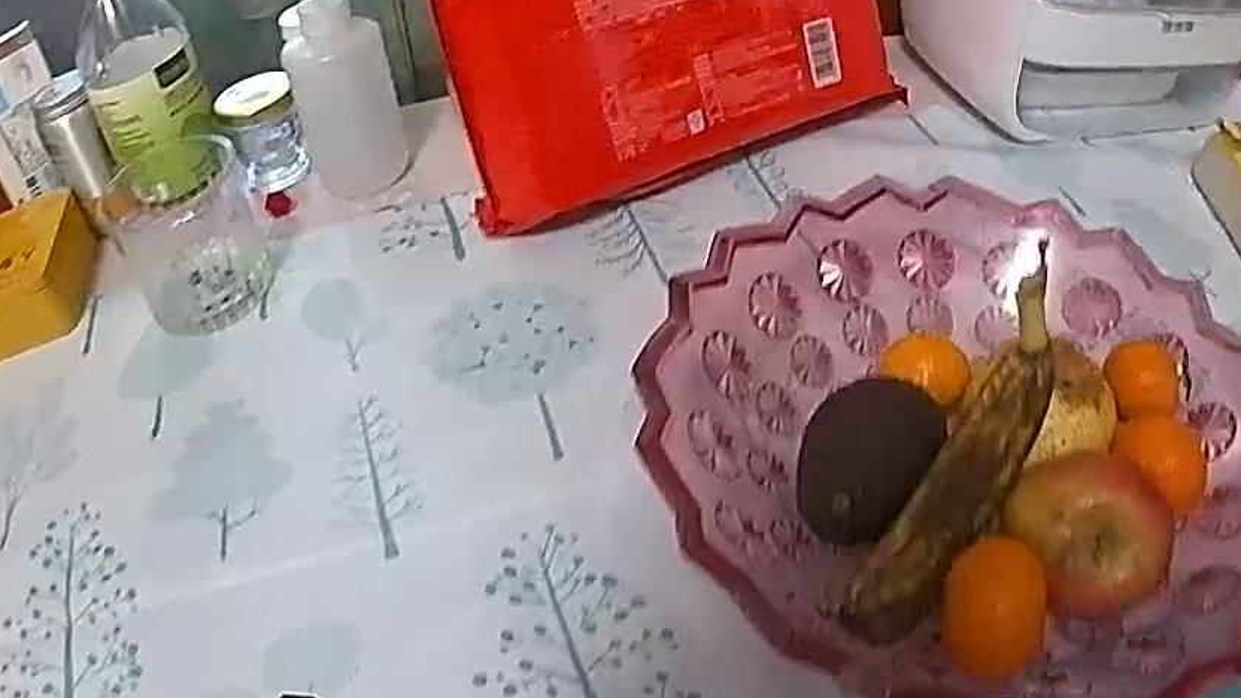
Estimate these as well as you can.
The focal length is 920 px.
Where the dark avocado at (867, 454) is the reference, is the red apple at (1085, 531) right or left of it in the photo?

right

In the picture, is the blackened banana at (956, 486) further left or further right than the pink bowl at (762, 293)?

right

To drag the dark avocado at (867, 454) across to the pink bowl at (762, 293), does it go up or down in the image?

up

On screen, must the pink bowl at (762, 293) move down or up to reach the blackened banana at (956, 486)?

down

In this photo, would you say the red apple at (1085, 531) is down or up from the pink bowl at (762, 293)?

down

